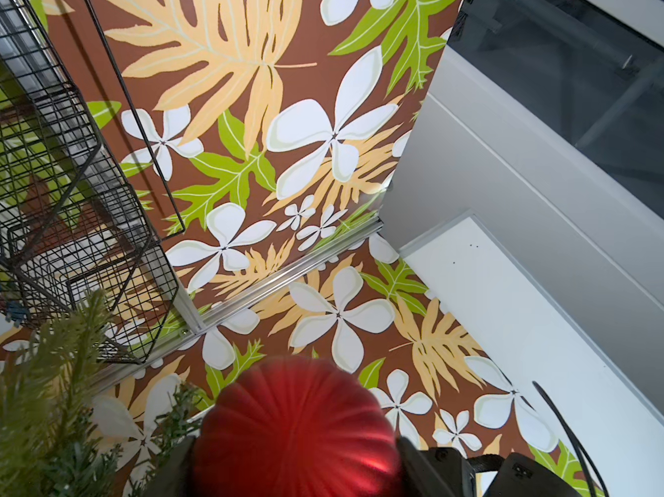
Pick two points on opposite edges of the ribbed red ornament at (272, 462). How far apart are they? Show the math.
Actual span ≈ 4.6 cm
Opposite edges: (193, 462), (400, 462)
Span in the image = 400 - 193 = 207 px
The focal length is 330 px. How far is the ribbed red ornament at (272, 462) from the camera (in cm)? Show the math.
Depth = focal length * actual span / span in the image = 330 * 4.6 / 207 = 7.3 cm
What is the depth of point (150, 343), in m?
0.754
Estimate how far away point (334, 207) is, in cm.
75.8
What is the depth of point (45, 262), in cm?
43.0
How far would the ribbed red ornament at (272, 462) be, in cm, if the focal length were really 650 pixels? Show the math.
Depth = focal length * actual span / span in the image = 650 * 4.6 / 207 = 14.4 cm
